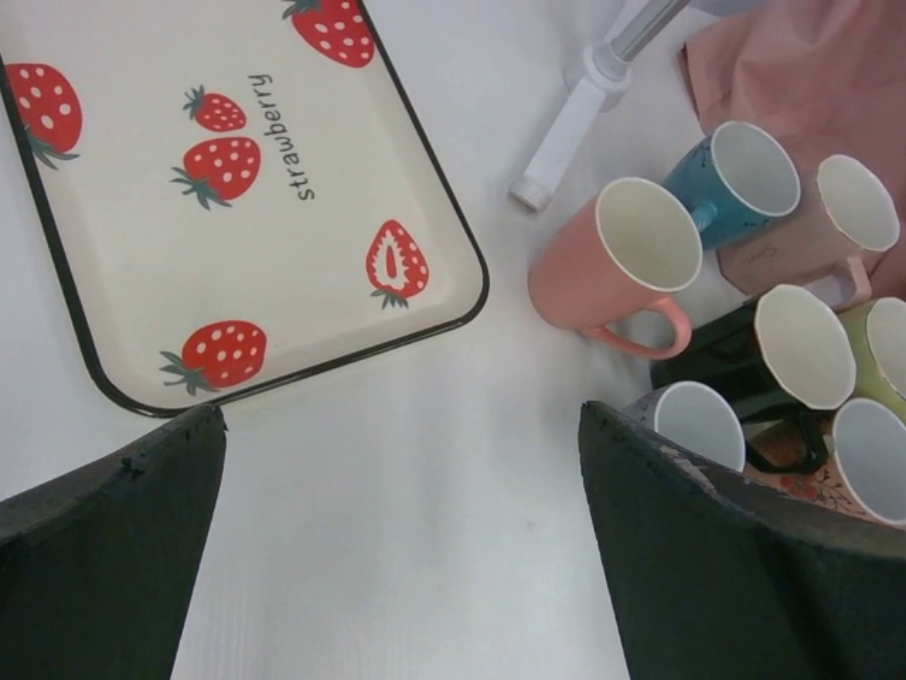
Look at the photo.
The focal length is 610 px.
<question>State whether the blue mug seen at (734,180) lies to the right or left of the glossy ceramic pink mug seen at (583,301) as seen in the image.</question>
<answer>right</answer>
<question>The strawberry tray seen at (266,254) is where the blue mug seen at (734,180) has to end up. Which way does it move, left or right?</question>
<answer>left</answer>
<question>Considering only width, is the glossy ceramic pink mug seen at (583,301) too wide to pass between fingers opened to 0.06 meters?</question>
<answer>yes</answer>
<question>To get to the blue mug seen at (734,180), what vertical direction in the photo does the glossy ceramic pink mug seen at (583,301) need to move in?</question>
<answer>up</answer>
